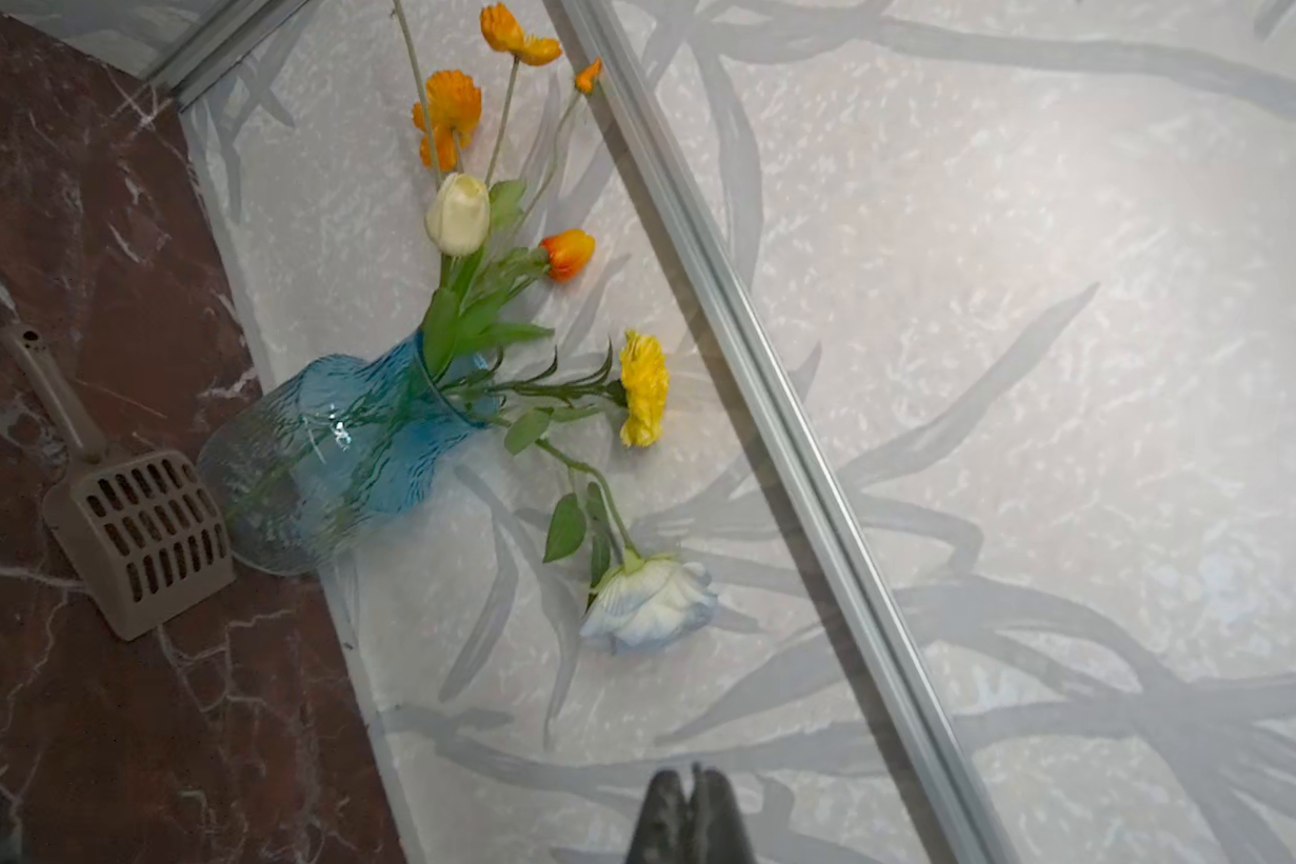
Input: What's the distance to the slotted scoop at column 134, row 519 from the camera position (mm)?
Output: 435
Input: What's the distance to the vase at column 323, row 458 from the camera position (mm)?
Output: 499
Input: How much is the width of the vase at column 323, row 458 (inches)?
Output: 4.6
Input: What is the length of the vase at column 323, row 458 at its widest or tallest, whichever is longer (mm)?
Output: 176
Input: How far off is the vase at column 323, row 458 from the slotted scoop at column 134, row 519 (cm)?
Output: 11.0
